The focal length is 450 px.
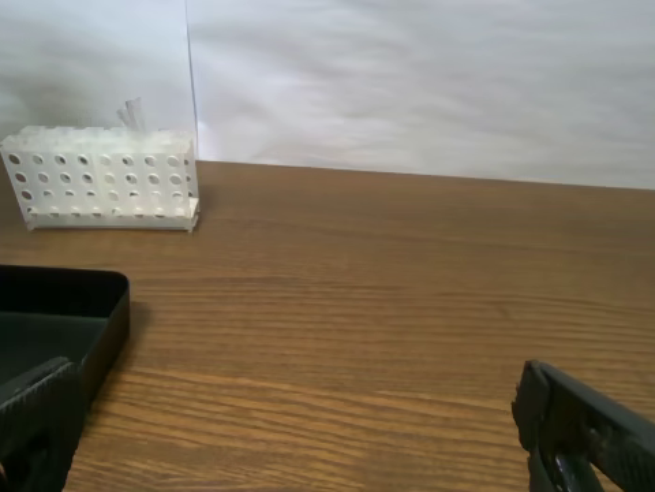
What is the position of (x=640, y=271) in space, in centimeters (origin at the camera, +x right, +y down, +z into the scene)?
(30.9, 2.5, 46.0)

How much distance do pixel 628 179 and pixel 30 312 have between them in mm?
716

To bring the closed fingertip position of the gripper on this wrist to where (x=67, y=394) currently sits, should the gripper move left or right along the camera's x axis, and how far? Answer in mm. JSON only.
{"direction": "left", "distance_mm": 48}

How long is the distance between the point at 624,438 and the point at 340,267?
0.363m

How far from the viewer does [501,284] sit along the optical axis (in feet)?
1.400

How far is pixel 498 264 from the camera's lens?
45.6 cm

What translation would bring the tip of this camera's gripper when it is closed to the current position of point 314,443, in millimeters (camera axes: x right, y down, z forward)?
(-2, 90, 174)

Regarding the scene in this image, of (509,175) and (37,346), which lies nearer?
(37,346)

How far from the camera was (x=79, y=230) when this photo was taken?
18.17 inches

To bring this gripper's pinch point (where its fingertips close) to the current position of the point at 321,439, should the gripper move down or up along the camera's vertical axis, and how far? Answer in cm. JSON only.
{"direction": "down", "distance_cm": 8.8}

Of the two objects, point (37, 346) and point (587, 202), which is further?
point (587, 202)

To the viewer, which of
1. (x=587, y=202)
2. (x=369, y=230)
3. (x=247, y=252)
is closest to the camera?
(x=247, y=252)

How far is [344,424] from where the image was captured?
28.6 centimetres

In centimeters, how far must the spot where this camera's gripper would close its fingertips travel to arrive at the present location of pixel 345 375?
23.0

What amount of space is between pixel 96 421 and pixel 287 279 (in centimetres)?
19.4

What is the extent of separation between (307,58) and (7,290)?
1.374ft

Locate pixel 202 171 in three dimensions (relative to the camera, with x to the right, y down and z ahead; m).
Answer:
(-0.172, -0.102, 0.606)

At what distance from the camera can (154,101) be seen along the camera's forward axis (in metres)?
0.596

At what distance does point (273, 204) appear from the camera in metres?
0.536

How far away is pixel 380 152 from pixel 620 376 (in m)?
0.386

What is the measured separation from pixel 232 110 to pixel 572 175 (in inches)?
18.44

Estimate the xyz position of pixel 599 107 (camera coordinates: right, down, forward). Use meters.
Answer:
(0.335, -0.171, 0.573)

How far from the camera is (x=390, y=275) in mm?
428

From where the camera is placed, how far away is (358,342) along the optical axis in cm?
34.9

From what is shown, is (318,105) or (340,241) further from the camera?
(318,105)

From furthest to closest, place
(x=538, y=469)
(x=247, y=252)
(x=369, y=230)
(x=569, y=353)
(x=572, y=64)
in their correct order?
(x=572, y=64) → (x=369, y=230) → (x=247, y=252) → (x=569, y=353) → (x=538, y=469)

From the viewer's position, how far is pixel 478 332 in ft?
1.208
